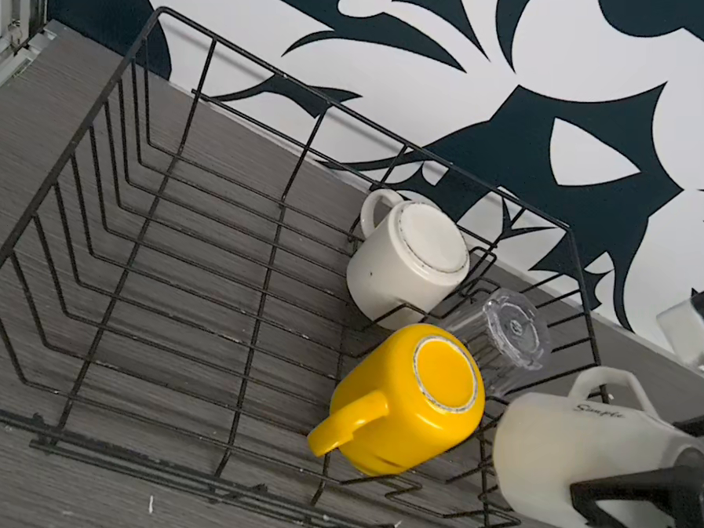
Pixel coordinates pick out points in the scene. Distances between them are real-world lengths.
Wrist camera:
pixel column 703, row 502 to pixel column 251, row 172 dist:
44.4 centimetres
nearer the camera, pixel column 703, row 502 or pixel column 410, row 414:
pixel column 703, row 502
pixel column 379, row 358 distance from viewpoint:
35.0 centimetres
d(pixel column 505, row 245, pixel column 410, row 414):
42.5 centimetres
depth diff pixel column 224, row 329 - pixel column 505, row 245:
-28.1 centimetres
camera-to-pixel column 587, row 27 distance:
51.4 centimetres
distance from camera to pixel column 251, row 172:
55.1 centimetres
